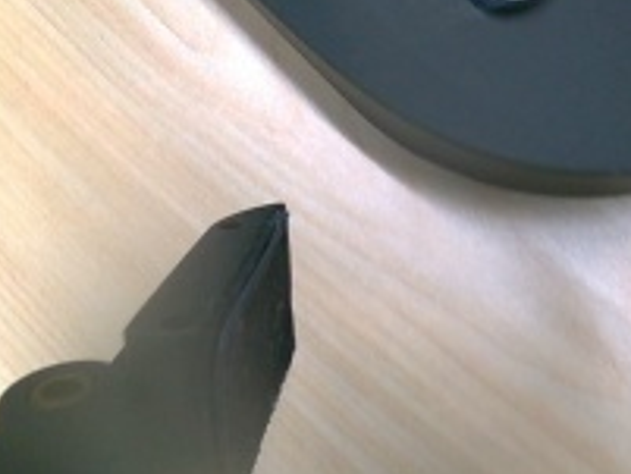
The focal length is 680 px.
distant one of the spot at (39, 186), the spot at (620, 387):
spot at (39, 186)
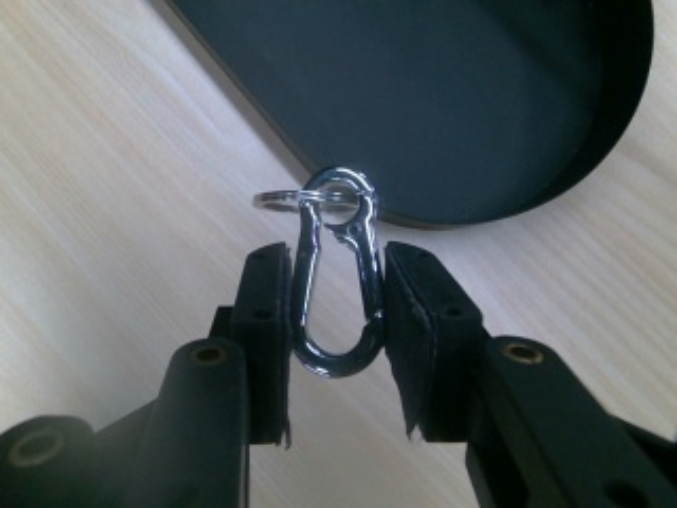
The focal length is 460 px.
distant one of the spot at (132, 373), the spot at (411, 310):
spot at (132, 373)
